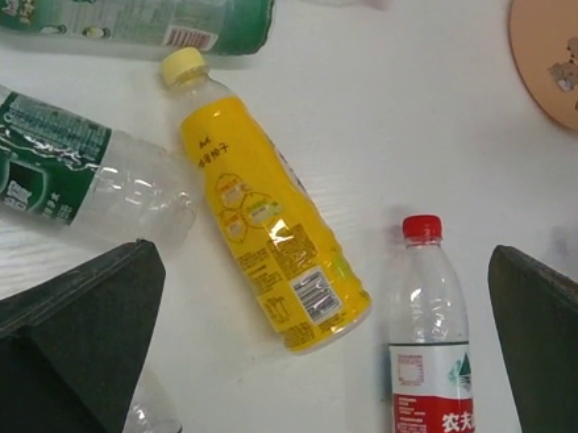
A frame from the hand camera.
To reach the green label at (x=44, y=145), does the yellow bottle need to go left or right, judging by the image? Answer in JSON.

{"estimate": "left"}

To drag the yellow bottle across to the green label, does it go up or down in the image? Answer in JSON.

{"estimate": "up"}

